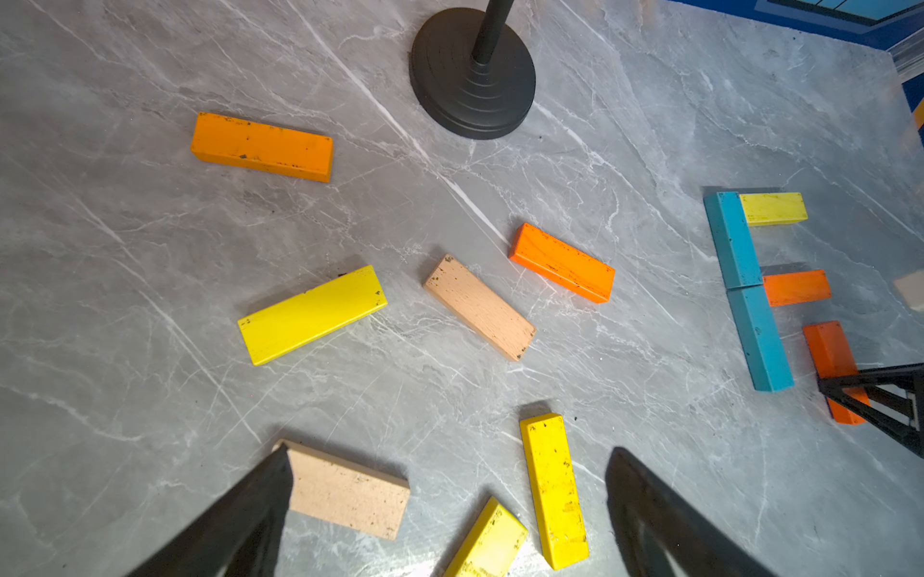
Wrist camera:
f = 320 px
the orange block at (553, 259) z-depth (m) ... 0.263
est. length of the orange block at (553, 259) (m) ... 0.091
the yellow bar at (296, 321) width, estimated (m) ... 0.029
